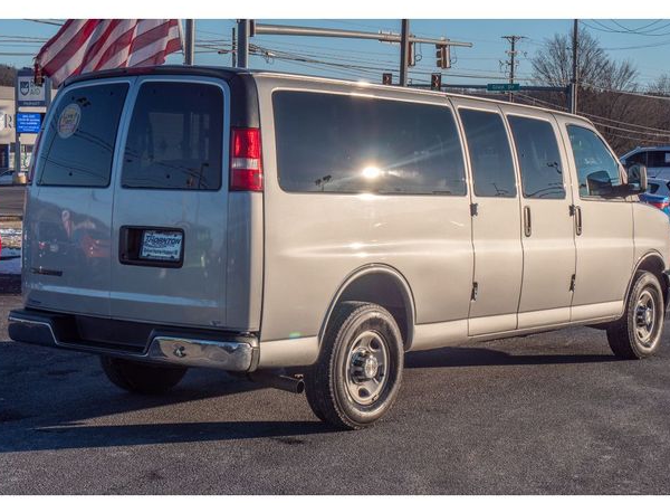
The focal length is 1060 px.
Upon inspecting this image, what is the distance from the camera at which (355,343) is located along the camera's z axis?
6617 mm

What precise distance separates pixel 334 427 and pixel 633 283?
4002 millimetres

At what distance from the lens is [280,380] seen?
6374mm

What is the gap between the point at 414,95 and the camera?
23.7 ft

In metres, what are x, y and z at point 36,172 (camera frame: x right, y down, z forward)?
(-1.94, -0.51, 6.92)

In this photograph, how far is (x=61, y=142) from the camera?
22.4ft

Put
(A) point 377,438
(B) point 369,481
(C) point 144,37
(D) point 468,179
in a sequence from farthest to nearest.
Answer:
(C) point 144,37, (D) point 468,179, (A) point 377,438, (B) point 369,481

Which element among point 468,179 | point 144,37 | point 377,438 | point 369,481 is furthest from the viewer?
point 144,37

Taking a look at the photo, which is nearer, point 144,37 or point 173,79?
point 173,79

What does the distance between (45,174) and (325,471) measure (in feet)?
8.98

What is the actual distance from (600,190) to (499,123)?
1516mm

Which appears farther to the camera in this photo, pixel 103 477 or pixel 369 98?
pixel 369 98

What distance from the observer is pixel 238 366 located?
5.85 m

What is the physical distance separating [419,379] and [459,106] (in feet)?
7.17

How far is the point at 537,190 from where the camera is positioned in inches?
326

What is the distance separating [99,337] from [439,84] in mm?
11506

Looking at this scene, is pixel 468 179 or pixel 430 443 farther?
pixel 468 179

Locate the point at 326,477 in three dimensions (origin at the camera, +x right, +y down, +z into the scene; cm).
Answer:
(-4, 116, 547)

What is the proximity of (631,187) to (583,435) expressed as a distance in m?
3.27

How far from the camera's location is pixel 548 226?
835cm

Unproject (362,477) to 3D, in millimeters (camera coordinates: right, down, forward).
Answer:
(141, 1167, 5477)

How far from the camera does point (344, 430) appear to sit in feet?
21.6

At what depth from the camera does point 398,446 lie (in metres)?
6.20
